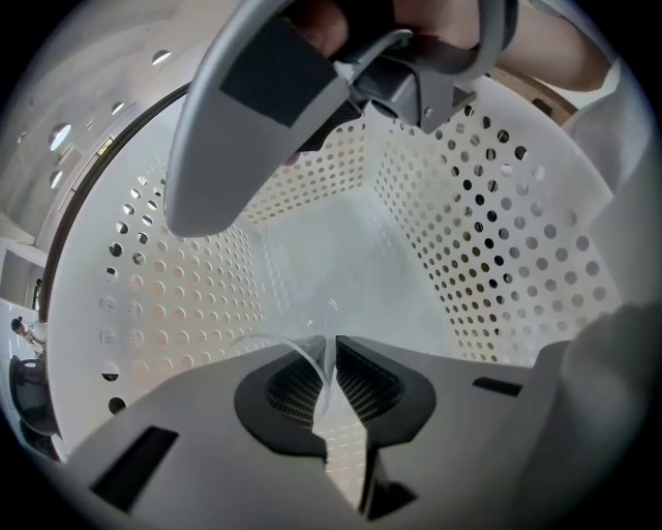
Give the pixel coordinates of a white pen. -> No white pen in this image.
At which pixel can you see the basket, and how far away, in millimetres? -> x=467, y=228, 116 mm
